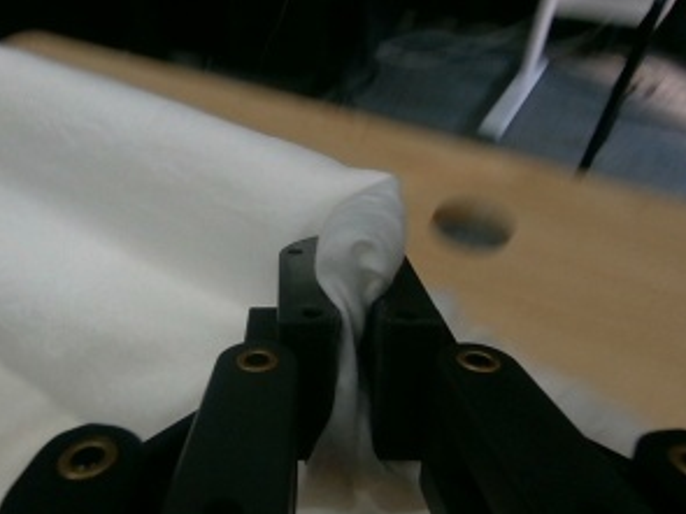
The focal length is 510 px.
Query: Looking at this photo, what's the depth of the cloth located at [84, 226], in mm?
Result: 159 millimetres
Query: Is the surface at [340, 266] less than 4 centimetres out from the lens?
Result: No
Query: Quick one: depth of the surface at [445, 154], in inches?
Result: 15.2 inches
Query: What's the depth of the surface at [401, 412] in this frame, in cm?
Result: 8.1 centimetres
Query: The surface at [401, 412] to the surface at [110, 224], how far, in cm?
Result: 11.8 centimetres
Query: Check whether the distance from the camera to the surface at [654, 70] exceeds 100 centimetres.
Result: Yes
